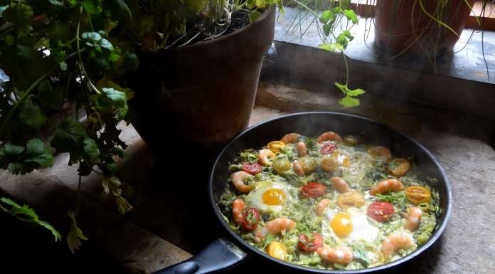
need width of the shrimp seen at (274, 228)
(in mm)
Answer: 17 mm
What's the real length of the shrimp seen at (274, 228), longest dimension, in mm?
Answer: About 52 mm, I think.
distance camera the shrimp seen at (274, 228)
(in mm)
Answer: That's 662 mm.
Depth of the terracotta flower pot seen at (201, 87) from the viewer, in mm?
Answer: It's about 669 mm away.
